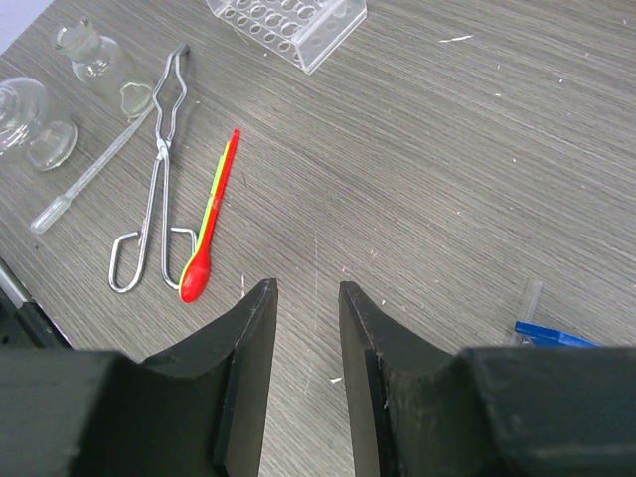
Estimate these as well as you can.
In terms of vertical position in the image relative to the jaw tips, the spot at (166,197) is further up.
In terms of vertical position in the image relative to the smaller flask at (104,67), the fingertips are further down.
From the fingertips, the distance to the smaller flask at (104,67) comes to 28.0 cm.
